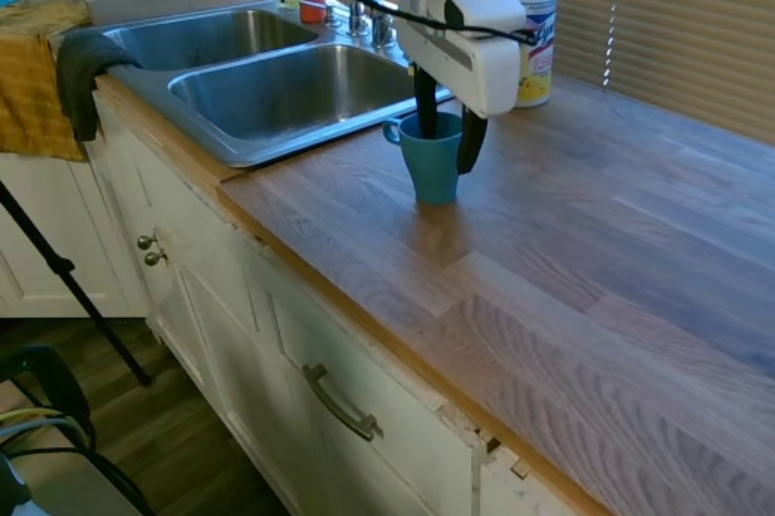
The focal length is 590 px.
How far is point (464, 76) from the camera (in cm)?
57.4
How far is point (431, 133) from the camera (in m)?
0.71
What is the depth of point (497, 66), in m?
0.54
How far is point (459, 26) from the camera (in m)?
0.53
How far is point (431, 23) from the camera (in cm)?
58.1
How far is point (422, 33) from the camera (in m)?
0.63
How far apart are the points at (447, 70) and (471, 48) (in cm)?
7.2
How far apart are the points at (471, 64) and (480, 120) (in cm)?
6.6
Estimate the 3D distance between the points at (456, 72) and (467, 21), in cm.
7.5
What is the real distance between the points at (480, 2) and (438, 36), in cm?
8.6
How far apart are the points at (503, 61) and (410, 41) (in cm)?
16.3
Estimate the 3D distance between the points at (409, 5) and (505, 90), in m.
0.17
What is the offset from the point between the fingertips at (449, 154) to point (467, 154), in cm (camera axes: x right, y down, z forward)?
2.2, 0.4, -5.8
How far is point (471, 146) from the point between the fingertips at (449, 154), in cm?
6.8
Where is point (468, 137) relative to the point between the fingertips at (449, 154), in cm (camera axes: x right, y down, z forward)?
2.4, -1.3, -7.5
